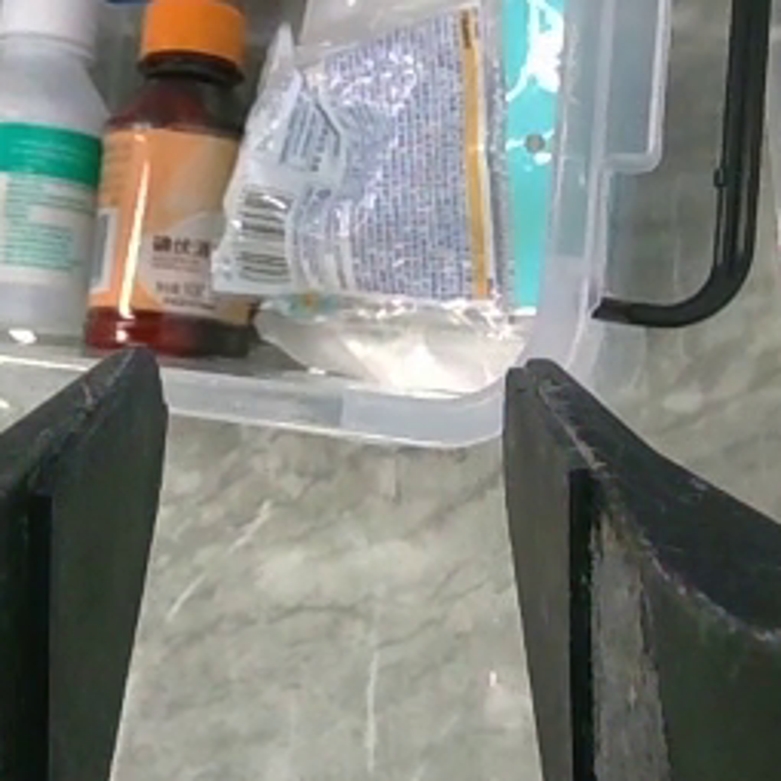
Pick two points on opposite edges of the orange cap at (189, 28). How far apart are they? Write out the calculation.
True span ≈ 2.7 cm
Edge pixels: (145, 23), (243, 35)
Apparent span = √((243 - 145)² + (35 - 23)²) = 99 px
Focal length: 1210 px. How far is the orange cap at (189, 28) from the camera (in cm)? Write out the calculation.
Depth = focal length · true span / apparent span = 1210 · 2.7 / 99 = 33.0 cm
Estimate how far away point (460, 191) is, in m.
0.289
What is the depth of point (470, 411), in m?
0.203
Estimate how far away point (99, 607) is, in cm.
11.6
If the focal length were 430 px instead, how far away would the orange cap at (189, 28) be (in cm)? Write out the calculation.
Depth = focal length · true span / apparent span = 430 · 2.7 / 99 = 11.7 cm
